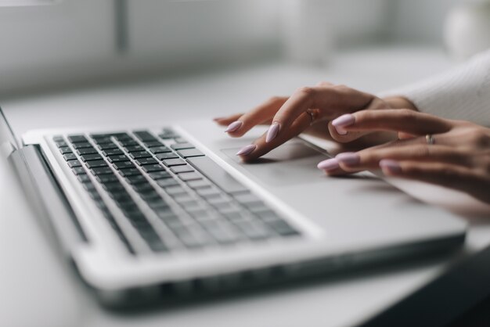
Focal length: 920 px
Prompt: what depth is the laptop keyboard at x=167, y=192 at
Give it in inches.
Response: 27.1 in.

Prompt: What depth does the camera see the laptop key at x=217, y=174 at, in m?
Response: 0.736 m.

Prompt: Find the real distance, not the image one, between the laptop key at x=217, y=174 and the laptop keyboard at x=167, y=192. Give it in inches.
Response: 2.4 in.

